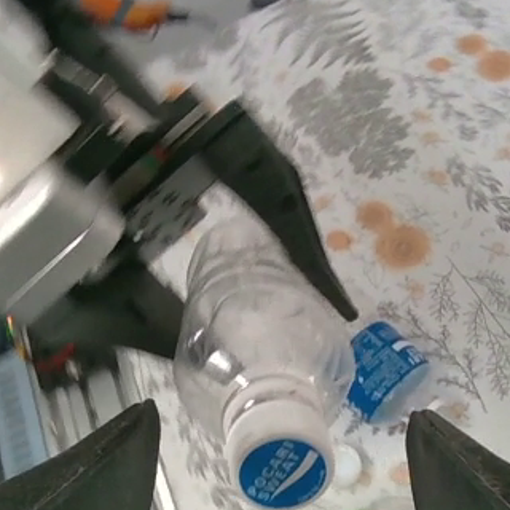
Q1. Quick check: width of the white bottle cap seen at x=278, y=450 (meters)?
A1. Looks like 0.029 m.

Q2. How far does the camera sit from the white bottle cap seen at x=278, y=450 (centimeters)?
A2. Close to 16.9 cm.

